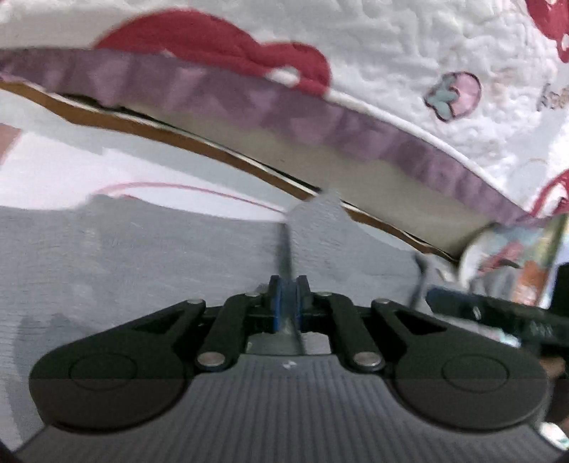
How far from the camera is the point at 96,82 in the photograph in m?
0.151

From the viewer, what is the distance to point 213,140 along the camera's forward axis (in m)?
0.226

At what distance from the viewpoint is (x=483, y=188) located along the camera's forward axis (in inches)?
12.12

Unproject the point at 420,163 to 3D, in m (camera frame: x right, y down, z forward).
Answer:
(0.155, -0.066, 0.271)

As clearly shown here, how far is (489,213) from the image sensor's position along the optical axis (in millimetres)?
350

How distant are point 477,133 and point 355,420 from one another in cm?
33.5

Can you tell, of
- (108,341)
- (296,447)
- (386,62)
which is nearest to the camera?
(296,447)

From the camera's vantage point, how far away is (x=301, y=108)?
212 mm

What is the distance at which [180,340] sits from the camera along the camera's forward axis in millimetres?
67

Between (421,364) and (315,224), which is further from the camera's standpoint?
(315,224)

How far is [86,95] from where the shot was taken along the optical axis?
15.7cm

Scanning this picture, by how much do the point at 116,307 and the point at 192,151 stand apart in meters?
0.146

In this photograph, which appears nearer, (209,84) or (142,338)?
(142,338)

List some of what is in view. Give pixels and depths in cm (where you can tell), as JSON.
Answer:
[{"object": "white quilt", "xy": [409, 71], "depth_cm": 19.2}, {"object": "flowered cloth", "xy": [516, 256]}, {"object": "grey knit garment", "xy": [149, 256]}]

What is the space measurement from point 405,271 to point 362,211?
100 mm

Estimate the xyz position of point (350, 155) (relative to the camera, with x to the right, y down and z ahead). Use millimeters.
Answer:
(66, -67, 260)

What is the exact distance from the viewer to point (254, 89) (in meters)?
0.192

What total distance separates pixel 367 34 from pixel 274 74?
8.2cm
